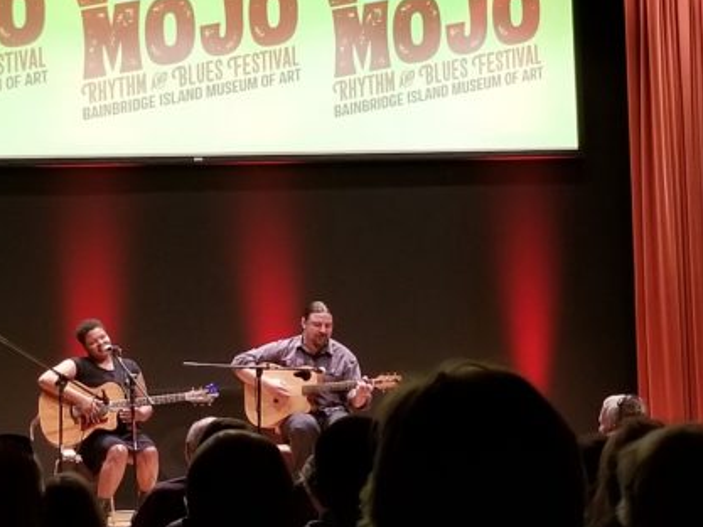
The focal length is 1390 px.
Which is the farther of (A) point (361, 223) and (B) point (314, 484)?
(A) point (361, 223)

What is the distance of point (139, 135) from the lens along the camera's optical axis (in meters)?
8.52

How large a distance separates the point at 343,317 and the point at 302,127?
121 cm

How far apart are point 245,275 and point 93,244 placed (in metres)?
0.94

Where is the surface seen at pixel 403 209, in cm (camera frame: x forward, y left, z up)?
(882, -33, 34)

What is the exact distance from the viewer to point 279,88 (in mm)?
8595

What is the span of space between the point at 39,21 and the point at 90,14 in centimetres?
30

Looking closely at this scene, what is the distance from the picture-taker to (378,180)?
8809 millimetres

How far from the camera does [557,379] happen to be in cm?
881

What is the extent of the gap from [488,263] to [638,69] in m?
1.53

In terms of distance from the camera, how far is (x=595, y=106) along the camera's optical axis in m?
8.92

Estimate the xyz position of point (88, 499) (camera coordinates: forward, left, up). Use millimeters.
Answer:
(3287, 616, -554)

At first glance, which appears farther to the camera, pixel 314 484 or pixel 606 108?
pixel 606 108

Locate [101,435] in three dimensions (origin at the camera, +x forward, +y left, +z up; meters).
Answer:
(7.85, 1.40, -0.96)

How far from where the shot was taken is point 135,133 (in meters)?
8.52

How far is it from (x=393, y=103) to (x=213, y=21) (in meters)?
1.21

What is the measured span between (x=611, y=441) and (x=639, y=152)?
5786mm

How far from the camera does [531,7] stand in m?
8.75

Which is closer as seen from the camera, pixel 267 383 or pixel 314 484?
pixel 314 484

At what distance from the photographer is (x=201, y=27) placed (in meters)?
8.58

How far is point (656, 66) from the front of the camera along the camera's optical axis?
859 centimetres
